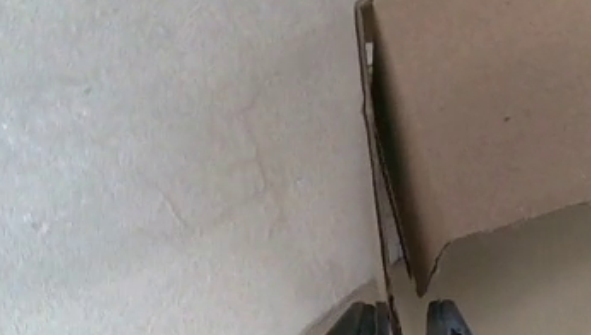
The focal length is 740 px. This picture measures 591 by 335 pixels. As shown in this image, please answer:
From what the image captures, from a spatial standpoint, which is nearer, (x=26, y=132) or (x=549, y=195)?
(x=549, y=195)

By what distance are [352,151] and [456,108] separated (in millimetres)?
102

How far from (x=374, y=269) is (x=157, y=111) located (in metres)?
0.079

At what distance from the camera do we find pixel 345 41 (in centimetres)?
21.8

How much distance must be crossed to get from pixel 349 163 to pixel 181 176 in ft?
0.158

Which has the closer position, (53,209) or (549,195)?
(549,195)

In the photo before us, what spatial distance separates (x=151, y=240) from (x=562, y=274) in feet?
0.419

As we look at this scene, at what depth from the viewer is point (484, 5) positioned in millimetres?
127

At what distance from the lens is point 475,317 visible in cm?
22.5

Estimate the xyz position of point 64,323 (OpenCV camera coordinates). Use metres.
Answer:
(-0.062, 0.044, 0.218)

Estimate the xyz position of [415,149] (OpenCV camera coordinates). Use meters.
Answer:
(0.020, -0.003, 0.122)

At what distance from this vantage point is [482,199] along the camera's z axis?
116 millimetres

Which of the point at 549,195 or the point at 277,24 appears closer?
the point at 549,195

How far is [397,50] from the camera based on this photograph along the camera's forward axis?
0.416 feet

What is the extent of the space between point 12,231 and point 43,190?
0.013m

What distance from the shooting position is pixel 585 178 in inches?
4.48

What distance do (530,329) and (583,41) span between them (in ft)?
0.442

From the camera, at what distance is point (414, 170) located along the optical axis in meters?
0.122

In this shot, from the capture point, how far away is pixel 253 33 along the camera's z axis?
214 millimetres

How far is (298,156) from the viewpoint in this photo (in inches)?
8.70

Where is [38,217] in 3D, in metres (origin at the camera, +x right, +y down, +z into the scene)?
(-0.067, 0.014, 0.213)
